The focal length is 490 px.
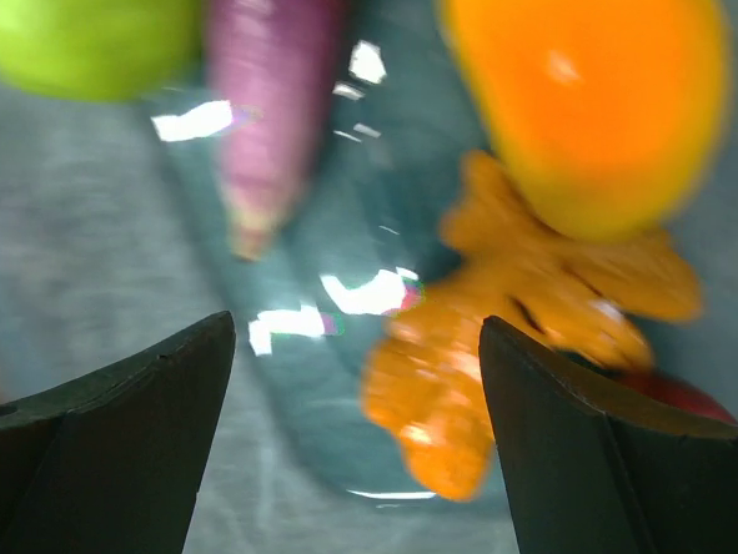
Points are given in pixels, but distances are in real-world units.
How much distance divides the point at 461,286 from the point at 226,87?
0.100 meters

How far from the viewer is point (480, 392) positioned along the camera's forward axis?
179mm

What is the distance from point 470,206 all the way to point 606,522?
4.37 inches

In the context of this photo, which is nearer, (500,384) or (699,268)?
(500,384)

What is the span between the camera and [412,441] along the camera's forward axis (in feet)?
0.611

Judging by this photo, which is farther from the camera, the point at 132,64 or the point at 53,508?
the point at 132,64

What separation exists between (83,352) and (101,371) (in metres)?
0.189

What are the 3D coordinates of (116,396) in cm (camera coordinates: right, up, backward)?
(-4.4, -2.1, -8.6)

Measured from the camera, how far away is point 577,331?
17.2 centimetres

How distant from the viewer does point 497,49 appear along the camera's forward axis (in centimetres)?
13.0

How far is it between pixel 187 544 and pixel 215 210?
213mm

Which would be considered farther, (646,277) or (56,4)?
(646,277)

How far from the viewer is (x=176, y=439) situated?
109mm

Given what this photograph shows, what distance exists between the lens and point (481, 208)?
0.163 m

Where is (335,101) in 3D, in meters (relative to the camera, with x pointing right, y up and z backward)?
(-0.013, 0.067, -0.187)

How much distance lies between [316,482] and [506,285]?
15.7 cm

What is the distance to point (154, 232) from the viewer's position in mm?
225

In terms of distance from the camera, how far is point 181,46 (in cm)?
15.2

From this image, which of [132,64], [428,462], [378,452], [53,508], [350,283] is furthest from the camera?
[378,452]

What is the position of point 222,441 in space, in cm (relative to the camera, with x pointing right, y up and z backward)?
(-7.8, -8.7, -26.1)

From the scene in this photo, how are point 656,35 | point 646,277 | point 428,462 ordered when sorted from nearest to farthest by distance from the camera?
point 656,35 < point 646,277 < point 428,462

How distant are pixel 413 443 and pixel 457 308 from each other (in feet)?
0.184

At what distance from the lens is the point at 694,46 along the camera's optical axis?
11.7cm
